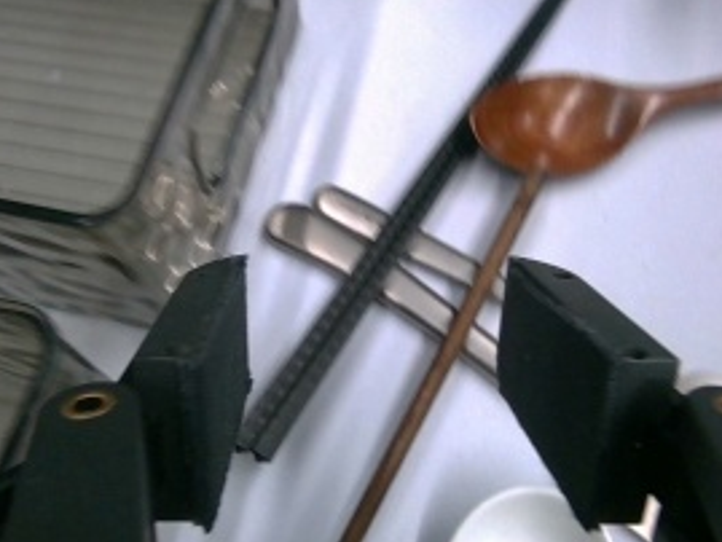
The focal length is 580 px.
Is the black square-section chopstick at pixel <387, 245> farther from the camera than the surface at <436, 81>?
[1] Yes [2] No
Answer:
2
how far between the thin brown wooden chopstick at pixel <433, 371> and the black square-section chopstick at pixel <387, 245>
In centimeters, please. Round it.
Answer:
4 cm
What depth would a depth sensor at the camera report for the surface at <656, 240>?
[1] 6 cm [2] 11 cm [3] 39 cm [4] 21 cm
Answer:
4
What depth would a depth sensor at the camera report for the thin brown wooden chopstick at pixel <433, 371>?
[1] 27 cm [2] 18 cm
Answer:
2
Is the surface at <307, 334> or the surface at <183, 127> the nearer one?
[1] the surface at <183, 127> [2] the surface at <307, 334>
Answer:
1
